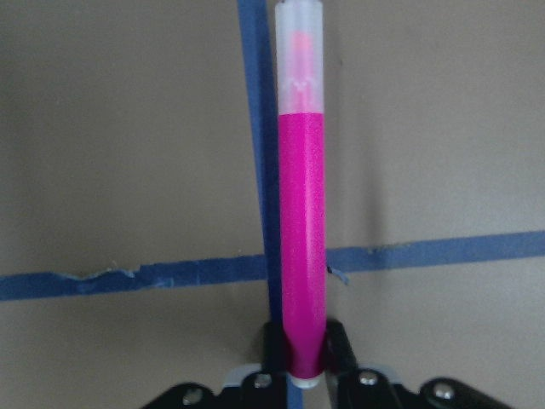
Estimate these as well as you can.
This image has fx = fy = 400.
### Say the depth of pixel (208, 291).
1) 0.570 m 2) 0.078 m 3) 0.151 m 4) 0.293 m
3

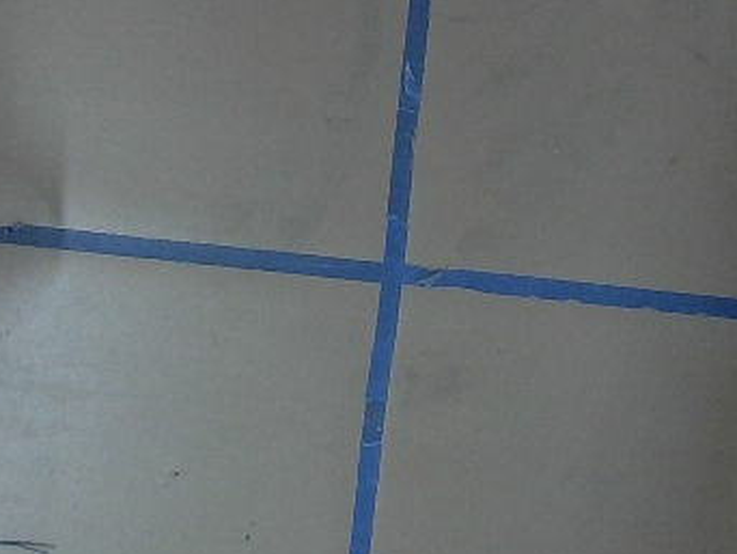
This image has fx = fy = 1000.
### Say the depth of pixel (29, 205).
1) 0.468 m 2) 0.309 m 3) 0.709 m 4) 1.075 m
1

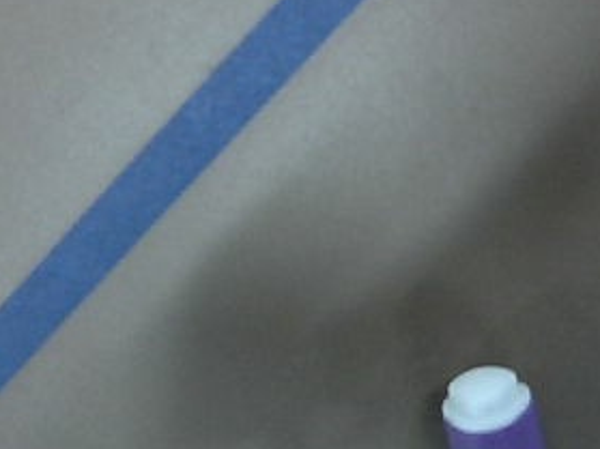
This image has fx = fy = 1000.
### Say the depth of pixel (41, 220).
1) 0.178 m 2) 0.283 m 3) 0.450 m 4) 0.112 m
1

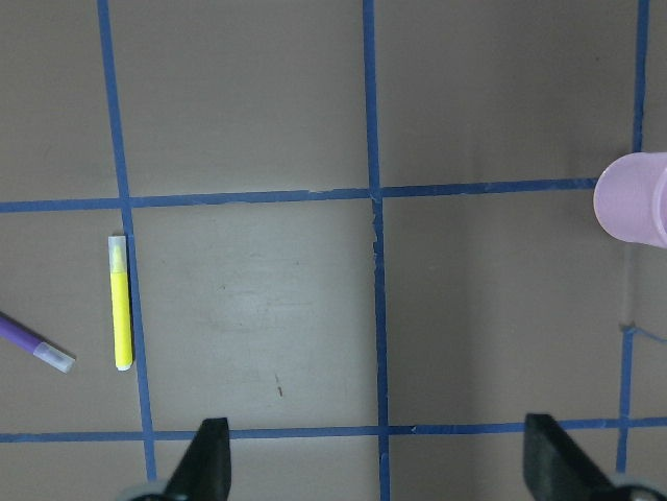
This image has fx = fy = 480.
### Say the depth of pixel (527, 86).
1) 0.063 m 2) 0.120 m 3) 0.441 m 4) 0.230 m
3

